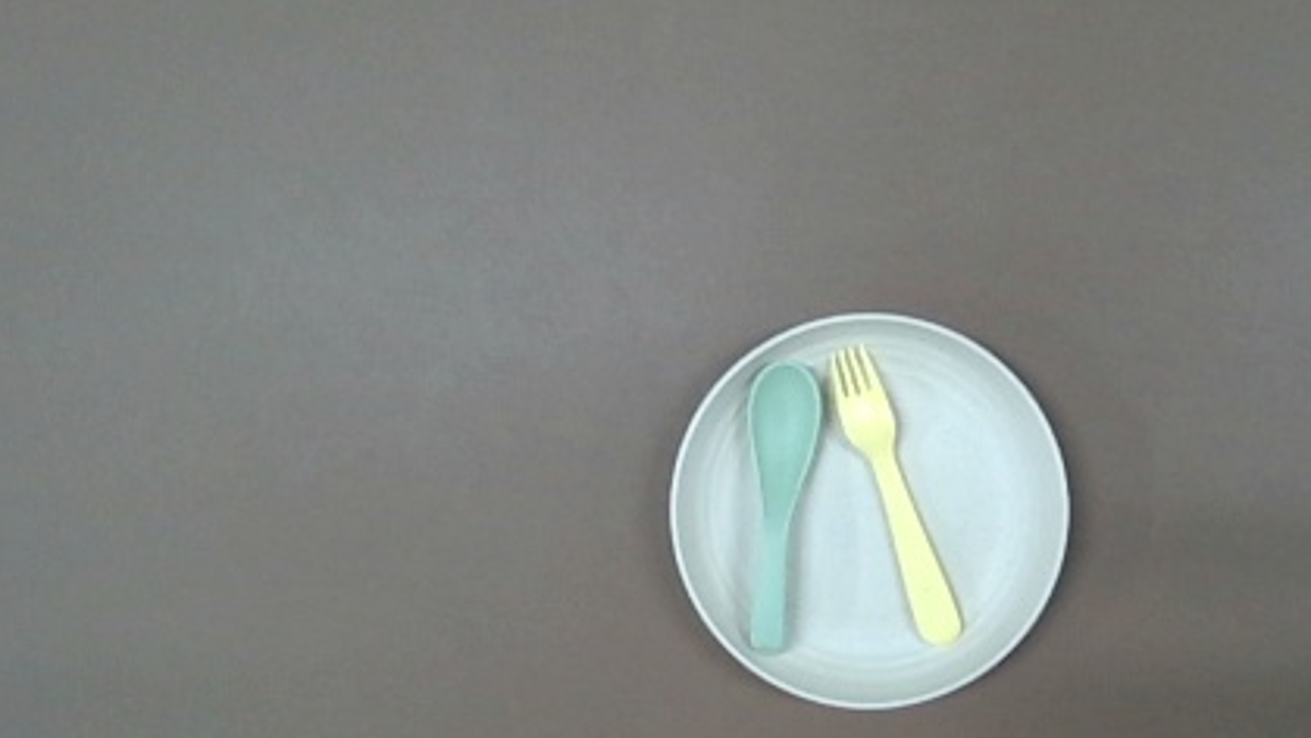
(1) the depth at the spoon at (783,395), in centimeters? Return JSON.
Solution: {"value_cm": 61.0}
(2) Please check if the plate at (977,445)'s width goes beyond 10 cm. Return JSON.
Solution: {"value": true}
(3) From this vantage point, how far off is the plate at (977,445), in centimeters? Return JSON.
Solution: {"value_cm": 62.1}
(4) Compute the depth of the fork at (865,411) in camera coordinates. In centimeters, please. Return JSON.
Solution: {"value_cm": 61.1}
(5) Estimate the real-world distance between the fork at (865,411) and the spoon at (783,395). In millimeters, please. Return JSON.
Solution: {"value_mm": 42}
